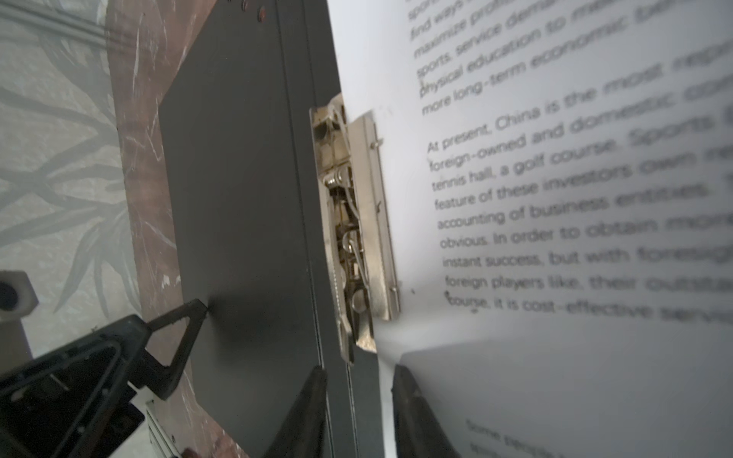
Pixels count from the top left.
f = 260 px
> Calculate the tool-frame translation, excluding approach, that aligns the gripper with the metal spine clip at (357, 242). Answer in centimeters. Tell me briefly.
Move 0.1 cm to the right and 3.8 cm up.
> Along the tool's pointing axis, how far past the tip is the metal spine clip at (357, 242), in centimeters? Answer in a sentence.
In the gripper's forward direction, the gap from the tips to the metal spine clip at (357, 242) measures 2.8 cm.
